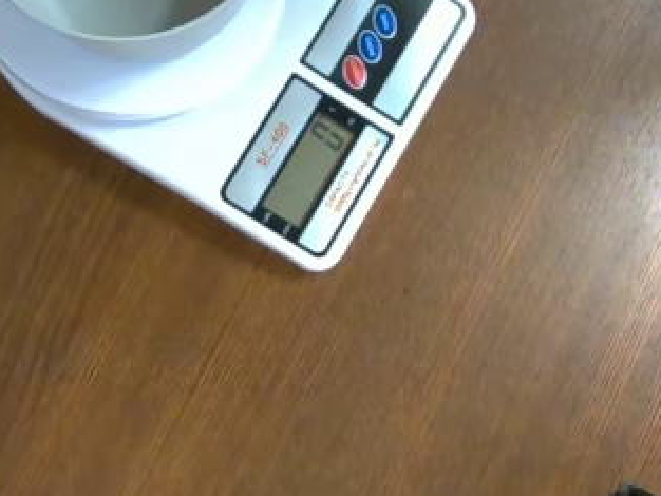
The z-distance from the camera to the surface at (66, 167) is 32.5 cm.
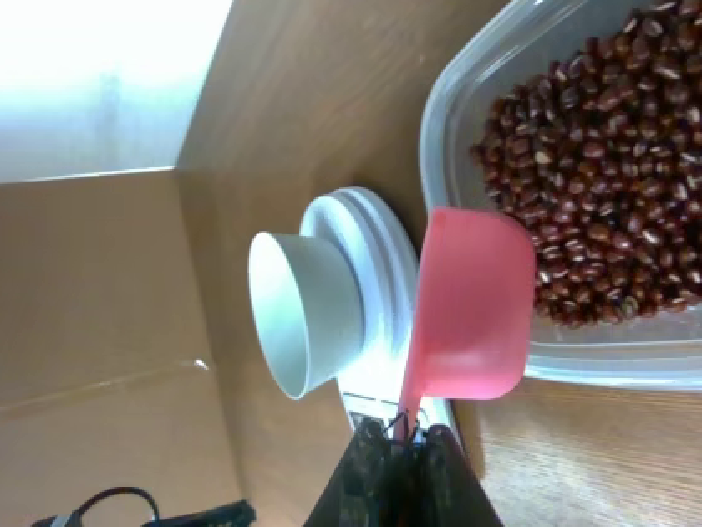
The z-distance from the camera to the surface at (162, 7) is 65.3 cm.
